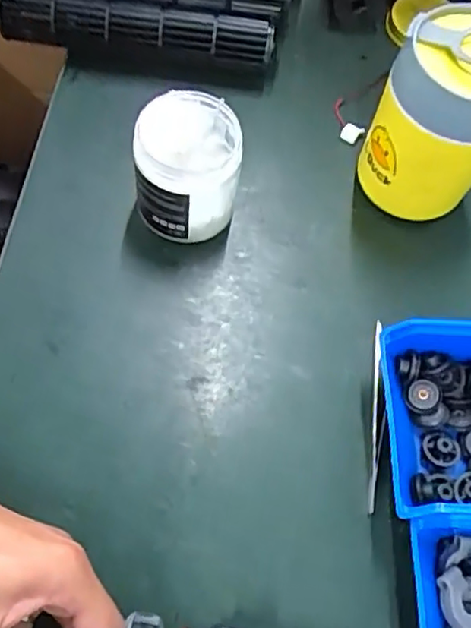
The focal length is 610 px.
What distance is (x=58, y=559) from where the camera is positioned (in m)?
0.295

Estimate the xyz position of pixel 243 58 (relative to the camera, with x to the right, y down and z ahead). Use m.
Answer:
(0.007, -0.223, 0.534)

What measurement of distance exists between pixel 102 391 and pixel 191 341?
71mm

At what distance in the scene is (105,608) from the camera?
12.00 inches

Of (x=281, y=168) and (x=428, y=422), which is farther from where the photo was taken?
(x=281, y=168)

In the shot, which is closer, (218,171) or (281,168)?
(218,171)

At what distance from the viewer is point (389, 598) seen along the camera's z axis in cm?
36.8

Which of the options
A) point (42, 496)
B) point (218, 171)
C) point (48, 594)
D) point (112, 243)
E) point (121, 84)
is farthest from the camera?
point (121, 84)

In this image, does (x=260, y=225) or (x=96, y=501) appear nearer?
(x=96, y=501)

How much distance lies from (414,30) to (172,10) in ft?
0.693

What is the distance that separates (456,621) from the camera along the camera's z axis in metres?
0.344

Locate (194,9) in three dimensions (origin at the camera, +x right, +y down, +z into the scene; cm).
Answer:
(-3.5, -25.6, 51.4)

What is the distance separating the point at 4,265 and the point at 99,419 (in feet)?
0.455

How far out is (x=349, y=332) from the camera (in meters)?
0.453

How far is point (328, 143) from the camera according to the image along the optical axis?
0.530 m

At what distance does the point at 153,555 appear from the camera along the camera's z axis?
0.363m

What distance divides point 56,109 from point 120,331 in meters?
0.223

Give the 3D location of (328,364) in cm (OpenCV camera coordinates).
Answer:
(6.7, 3.7, 43.9)

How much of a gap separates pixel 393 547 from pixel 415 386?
103mm

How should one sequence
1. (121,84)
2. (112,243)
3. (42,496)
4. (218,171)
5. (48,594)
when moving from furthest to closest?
(121,84) > (112,243) > (218,171) > (42,496) > (48,594)

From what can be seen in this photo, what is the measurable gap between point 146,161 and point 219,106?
71 millimetres

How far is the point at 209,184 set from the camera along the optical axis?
16.40 inches

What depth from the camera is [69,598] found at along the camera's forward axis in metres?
0.293
